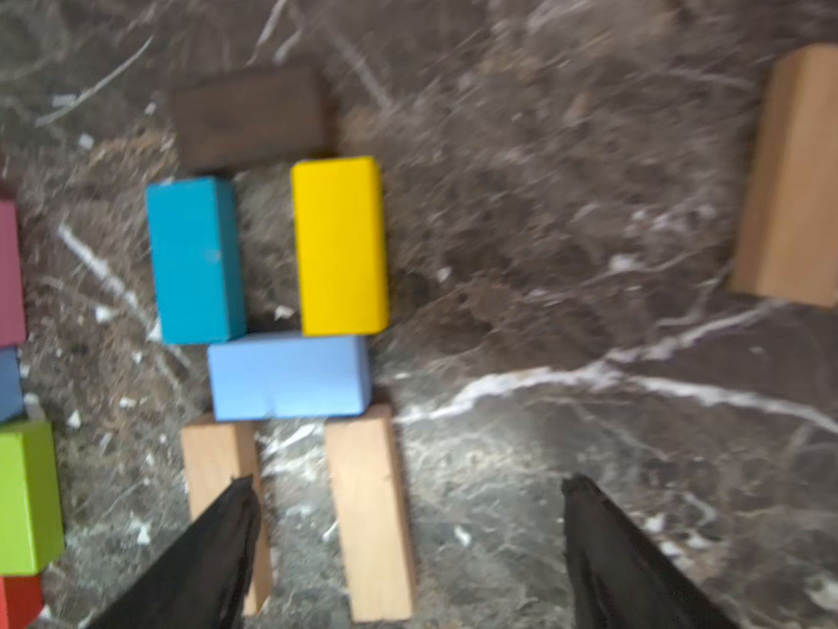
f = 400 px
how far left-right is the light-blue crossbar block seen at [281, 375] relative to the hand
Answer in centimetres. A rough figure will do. Estimate: 5 cm left.
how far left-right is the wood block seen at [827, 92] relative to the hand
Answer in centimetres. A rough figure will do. Estimate: 13 cm right.
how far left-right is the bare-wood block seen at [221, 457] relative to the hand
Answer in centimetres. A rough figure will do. Estimate: 8 cm left.
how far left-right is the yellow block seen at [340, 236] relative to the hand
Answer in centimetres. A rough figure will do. Estimate: 3 cm left.
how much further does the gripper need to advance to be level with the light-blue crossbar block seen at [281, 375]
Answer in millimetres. About 59 mm along the axis.
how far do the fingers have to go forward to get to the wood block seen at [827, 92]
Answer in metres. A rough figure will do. About 0.07 m.
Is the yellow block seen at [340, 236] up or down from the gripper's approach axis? Move up.
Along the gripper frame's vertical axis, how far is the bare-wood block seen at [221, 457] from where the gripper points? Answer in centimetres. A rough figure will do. Go 5 cm down.
